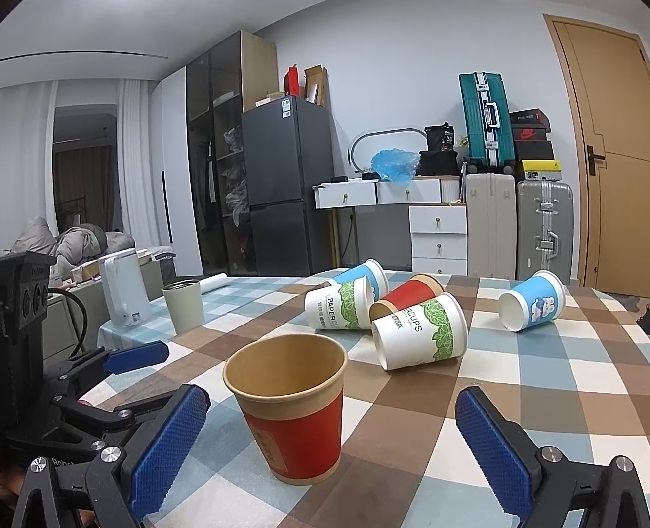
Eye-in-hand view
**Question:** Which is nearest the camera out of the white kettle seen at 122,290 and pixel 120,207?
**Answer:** The white kettle seen at 122,290, it seems.

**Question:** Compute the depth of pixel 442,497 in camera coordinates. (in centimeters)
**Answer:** That's 13.5cm.

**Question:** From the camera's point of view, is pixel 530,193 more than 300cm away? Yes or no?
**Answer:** No.

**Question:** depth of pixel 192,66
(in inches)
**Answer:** Close to 100.1in.

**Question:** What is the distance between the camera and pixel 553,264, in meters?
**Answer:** Somewhere near 1.381m.

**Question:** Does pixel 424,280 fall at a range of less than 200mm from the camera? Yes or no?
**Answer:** No.

